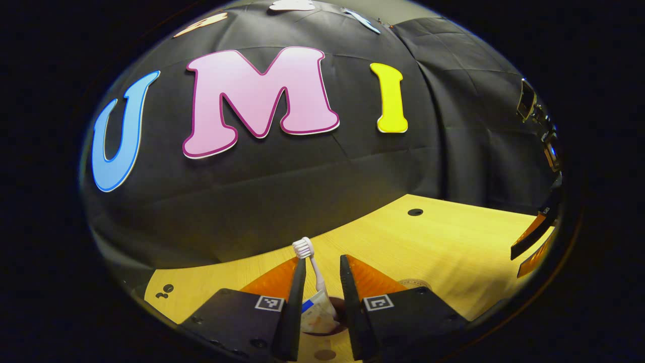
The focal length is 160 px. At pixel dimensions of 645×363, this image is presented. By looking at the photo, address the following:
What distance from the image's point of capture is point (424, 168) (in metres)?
0.65

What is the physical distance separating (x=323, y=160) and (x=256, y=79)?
28.4cm

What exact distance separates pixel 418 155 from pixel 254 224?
2.269 feet

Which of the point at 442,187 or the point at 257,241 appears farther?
the point at 442,187

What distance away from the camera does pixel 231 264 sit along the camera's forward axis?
13.09 inches

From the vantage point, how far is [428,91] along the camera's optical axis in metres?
0.57

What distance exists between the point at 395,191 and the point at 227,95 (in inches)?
25.11

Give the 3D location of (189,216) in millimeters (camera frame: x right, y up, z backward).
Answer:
(-306, -82, -274)

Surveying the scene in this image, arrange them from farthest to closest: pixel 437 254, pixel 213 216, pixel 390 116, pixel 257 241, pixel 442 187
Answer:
pixel 442 187 > pixel 390 116 > pixel 257 241 > pixel 213 216 > pixel 437 254

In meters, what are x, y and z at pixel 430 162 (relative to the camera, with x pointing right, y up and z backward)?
(0.537, 0.127, -0.659)

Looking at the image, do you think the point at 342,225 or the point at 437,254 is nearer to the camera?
the point at 437,254

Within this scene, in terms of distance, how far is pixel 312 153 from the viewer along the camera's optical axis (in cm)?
38.2

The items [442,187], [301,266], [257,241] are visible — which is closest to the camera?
[301,266]

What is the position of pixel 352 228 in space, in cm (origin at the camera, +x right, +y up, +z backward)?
(9.4, -14.7, -46.1)

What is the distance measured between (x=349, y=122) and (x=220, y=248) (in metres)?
0.52

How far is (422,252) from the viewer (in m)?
0.28

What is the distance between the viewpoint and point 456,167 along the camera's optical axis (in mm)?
584

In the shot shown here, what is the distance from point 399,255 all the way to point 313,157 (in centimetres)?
33.0

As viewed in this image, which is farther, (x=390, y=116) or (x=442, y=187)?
(x=442, y=187)

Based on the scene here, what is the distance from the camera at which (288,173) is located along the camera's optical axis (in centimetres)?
36.9

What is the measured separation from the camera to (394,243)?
341mm

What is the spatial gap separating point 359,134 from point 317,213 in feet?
0.91

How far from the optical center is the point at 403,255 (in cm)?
29.0
